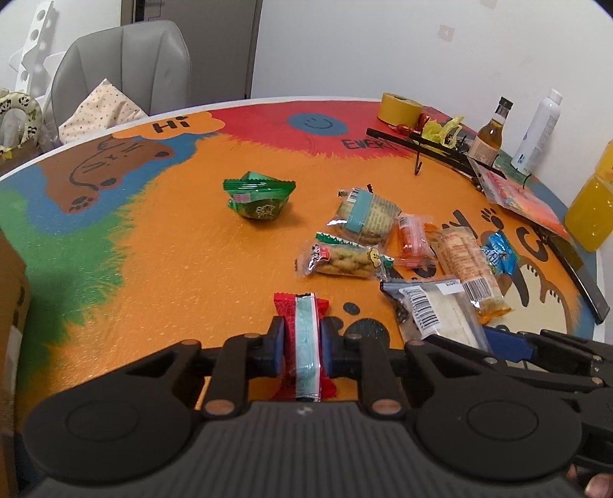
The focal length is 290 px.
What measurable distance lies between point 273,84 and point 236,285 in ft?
5.522

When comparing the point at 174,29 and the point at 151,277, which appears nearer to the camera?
the point at 151,277

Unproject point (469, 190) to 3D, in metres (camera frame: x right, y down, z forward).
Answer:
(0.241, -0.096, 0.358)

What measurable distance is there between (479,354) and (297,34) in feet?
5.220

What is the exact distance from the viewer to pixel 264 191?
20.5cm

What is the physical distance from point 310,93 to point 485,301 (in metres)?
1.366

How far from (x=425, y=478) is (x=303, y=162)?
31.8 centimetres

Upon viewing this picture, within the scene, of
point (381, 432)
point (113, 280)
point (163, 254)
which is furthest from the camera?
point (163, 254)

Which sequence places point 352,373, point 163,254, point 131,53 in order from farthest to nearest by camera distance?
point 131,53
point 163,254
point 352,373

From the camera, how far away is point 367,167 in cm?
33.4

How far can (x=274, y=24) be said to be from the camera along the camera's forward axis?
1259 millimetres

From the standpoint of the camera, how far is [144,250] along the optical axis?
0.197 metres

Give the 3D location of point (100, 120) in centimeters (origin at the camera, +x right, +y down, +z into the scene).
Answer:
(-60.5, -40.8, 62.1)

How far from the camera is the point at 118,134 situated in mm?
318

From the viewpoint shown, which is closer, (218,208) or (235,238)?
(235,238)

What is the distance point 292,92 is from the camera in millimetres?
1366

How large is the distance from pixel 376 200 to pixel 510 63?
73.6 centimetres

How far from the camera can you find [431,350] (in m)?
0.090

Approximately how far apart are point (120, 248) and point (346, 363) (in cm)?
19.1

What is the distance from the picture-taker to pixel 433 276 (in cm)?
22.8

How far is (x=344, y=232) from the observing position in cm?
22.8

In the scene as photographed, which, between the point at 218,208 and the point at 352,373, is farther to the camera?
the point at 218,208

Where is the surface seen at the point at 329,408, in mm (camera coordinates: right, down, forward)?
(6, 35, 60)
